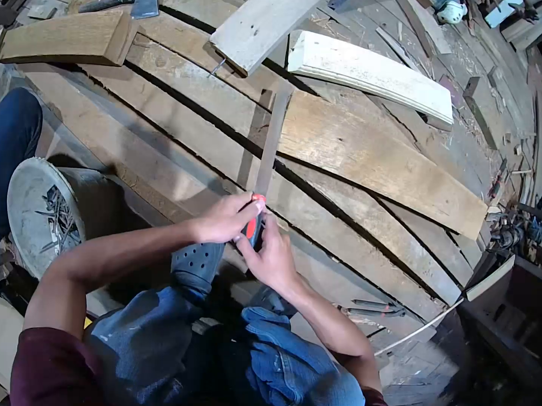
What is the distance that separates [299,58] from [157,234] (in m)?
0.40

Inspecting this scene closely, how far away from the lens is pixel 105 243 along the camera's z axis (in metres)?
0.24

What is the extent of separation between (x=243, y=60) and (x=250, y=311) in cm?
51.8

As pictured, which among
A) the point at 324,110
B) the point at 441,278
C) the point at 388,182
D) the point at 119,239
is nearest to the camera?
the point at 119,239

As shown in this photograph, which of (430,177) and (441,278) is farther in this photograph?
(441,278)

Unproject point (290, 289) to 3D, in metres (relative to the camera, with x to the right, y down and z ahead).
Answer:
(0.032, 0.135, 0.346)

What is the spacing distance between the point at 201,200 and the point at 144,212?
170 millimetres

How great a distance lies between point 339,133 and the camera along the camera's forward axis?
1.264ft

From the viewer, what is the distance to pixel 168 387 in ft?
0.51

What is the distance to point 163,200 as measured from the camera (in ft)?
1.84

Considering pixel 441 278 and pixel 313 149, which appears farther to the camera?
pixel 441 278

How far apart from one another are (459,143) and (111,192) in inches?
42.87

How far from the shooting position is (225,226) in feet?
1.12

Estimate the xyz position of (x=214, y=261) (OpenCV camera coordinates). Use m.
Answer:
(-0.119, 0.126, 0.472)

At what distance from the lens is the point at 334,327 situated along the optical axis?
0.34 metres

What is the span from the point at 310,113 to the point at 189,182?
268 mm

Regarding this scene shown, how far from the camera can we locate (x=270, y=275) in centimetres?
34.7

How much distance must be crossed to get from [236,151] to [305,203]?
17.8 centimetres

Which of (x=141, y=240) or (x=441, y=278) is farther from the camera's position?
(x=441, y=278)

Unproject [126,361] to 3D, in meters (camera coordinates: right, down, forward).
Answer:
(-0.128, 0.148, 0.143)

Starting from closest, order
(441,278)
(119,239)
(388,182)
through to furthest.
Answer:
(119,239), (388,182), (441,278)

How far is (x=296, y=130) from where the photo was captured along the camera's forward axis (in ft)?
1.24

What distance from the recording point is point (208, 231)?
13.18 inches
